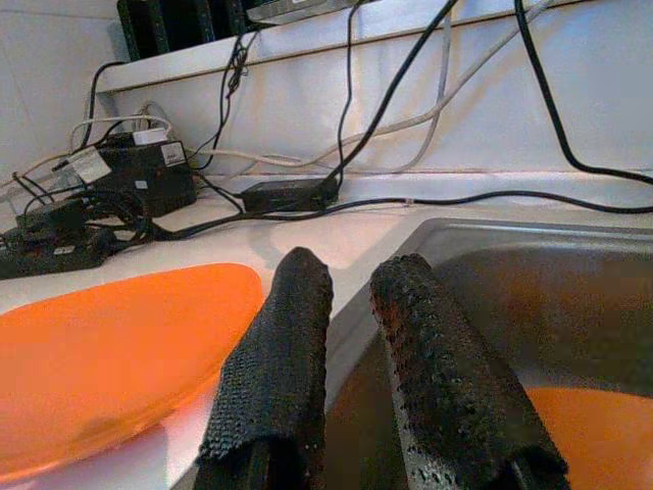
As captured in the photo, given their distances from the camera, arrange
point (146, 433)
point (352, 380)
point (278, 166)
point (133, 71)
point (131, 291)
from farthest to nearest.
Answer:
1. point (133, 71)
2. point (278, 166)
3. point (131, 291)
4. point (352, 380)
5. point (146, 433)

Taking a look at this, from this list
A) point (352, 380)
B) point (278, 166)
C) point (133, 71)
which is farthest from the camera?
point (133, 71)

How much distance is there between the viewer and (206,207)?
2.093ft

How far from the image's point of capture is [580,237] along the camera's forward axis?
0.365 meters

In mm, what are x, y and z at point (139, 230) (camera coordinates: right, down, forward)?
(-231, -14, 509)

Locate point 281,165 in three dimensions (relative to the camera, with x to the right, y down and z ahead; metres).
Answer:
(-0.062, -0.110, 0.593)

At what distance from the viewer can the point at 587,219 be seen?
0.394 m

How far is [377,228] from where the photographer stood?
1.509ft

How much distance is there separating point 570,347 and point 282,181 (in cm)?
41.3

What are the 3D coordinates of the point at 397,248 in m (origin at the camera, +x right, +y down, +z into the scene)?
(0.073, 0.007, 0.402)

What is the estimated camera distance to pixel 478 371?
0.062 m

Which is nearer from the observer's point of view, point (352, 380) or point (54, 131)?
point (352, 380)

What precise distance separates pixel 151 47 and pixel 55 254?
44.7 centimetres

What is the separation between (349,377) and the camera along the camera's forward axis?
0.246 m

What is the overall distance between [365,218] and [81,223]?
0.349 m

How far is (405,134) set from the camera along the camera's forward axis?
19.34 inches

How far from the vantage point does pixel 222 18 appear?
0.642 metres

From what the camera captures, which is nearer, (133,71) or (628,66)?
(628,66)

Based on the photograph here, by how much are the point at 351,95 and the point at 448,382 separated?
1.594 feet

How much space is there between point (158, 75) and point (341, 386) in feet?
2.044

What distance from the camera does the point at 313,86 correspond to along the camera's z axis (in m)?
0.530

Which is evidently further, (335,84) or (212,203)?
(212,203)

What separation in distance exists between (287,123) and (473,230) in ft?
1.003
